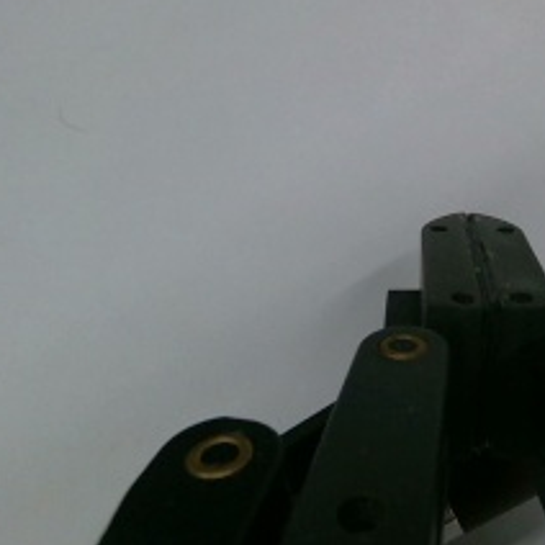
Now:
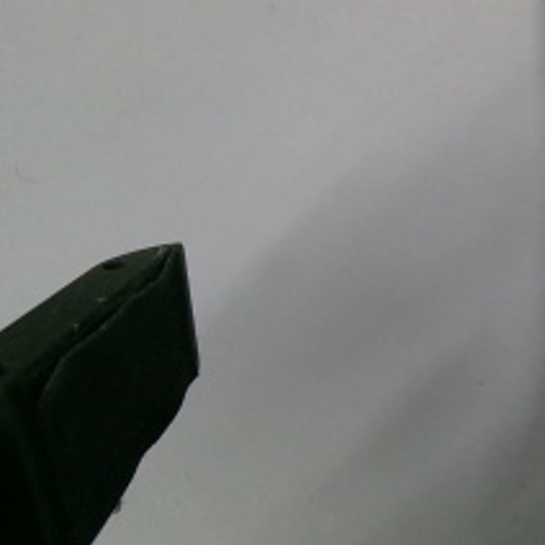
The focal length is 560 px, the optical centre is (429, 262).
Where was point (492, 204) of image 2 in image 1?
out of view
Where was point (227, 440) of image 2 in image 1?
hidden
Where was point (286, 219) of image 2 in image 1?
[399, 221]
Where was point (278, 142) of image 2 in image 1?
[398, 133]
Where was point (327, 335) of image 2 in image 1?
hidden
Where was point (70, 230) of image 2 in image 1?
[115, 193]
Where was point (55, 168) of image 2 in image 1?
[110, 121]
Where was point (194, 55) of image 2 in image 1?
[304, 26]
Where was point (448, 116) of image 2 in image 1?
out of view
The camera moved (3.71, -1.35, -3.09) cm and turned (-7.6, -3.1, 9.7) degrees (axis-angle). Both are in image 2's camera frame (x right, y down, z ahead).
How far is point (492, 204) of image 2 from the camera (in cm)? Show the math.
Same point in image 1: out of view, so can't triangulate
Depth by eye ≈ 14.2 cm
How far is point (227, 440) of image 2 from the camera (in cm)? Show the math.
Same point in image 1: hidden, so can't triangulate
Depth by eye ≈ 14.4 cm
